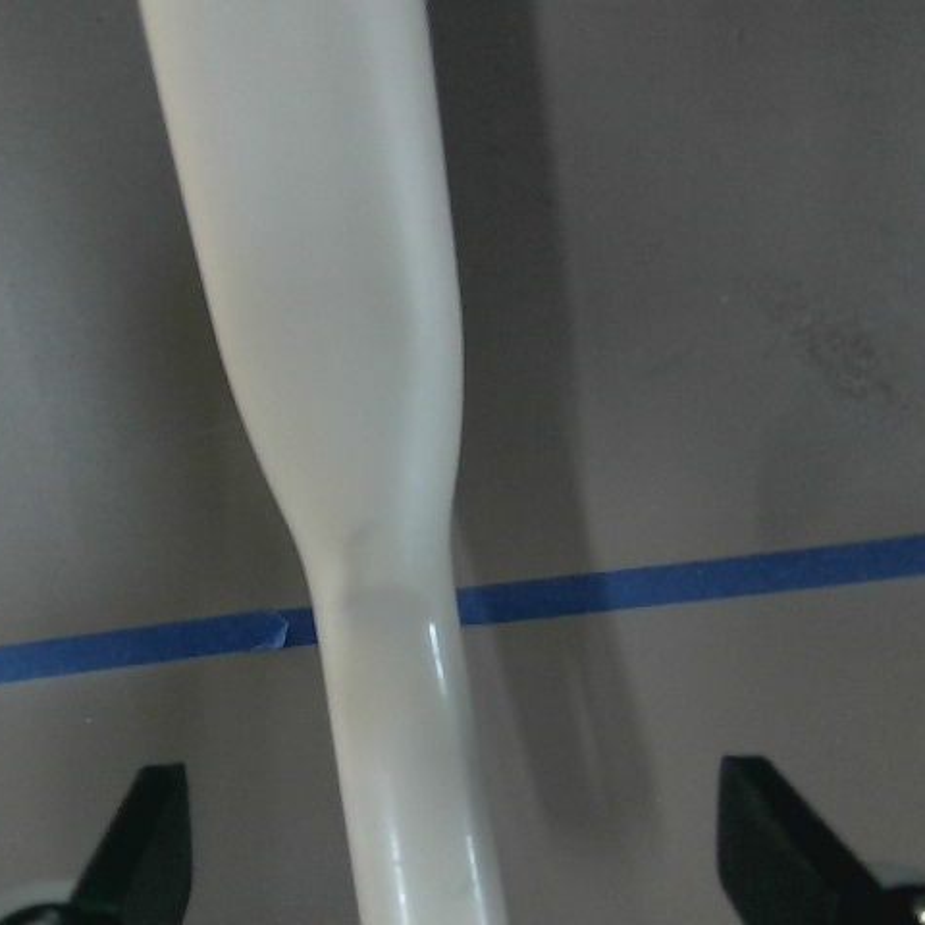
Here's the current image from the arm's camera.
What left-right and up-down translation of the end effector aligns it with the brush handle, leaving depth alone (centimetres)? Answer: Left 2.3 cm / up 11.2 cm.
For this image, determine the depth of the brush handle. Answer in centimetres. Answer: 12.5 cm.
